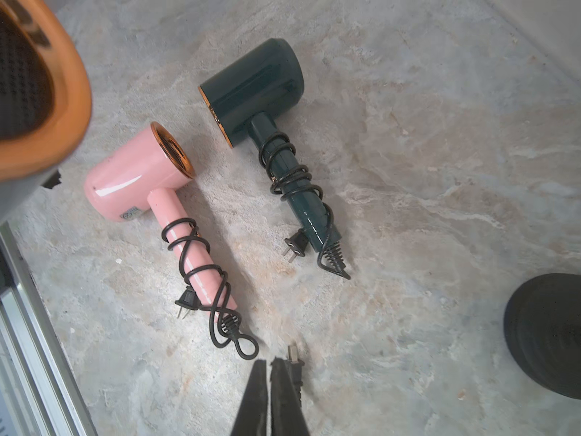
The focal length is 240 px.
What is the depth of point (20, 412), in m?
0.33
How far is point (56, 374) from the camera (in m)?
0.34
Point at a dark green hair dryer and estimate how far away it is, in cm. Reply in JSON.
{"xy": [257, 88], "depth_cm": 28.3}
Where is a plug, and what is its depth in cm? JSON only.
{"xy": [298, 241], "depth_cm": 29.7}
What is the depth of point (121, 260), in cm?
34.7
